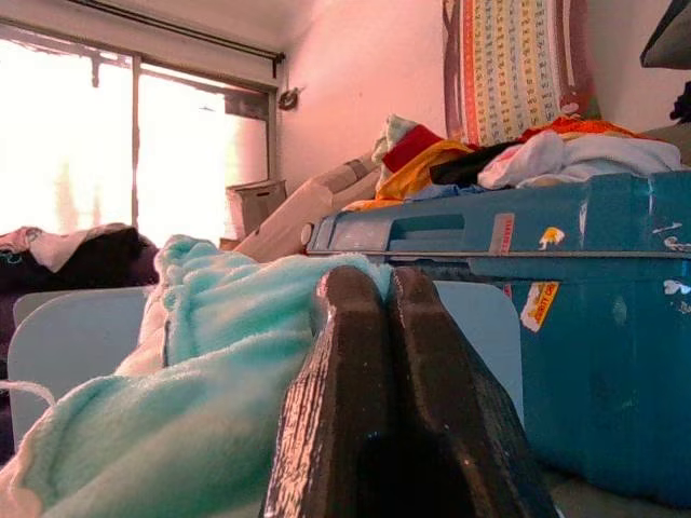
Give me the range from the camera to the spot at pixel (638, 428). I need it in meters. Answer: 0.373
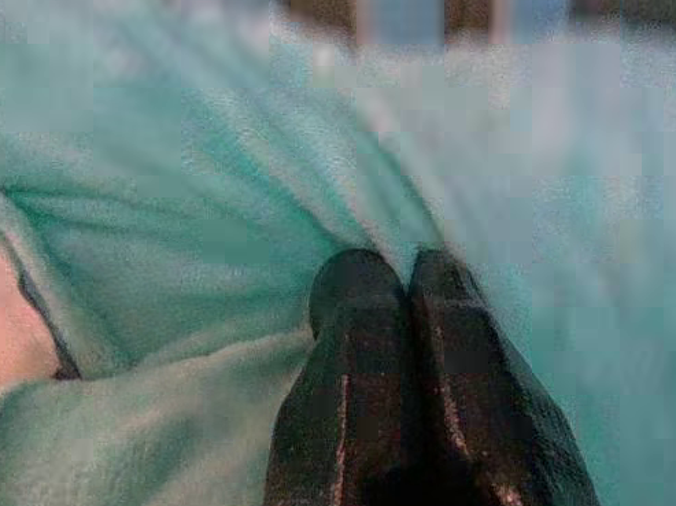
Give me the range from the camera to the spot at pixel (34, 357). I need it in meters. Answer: 0.094
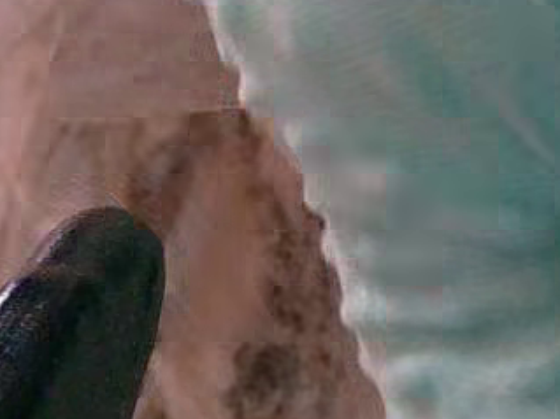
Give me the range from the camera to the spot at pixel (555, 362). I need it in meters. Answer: 0.107
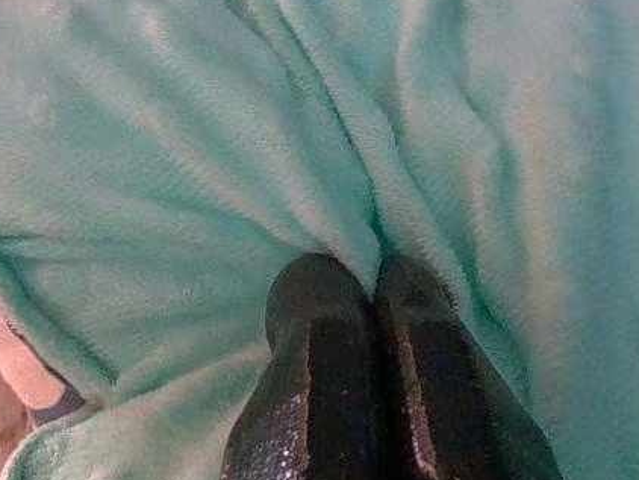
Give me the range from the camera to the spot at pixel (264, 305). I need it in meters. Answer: 0.107
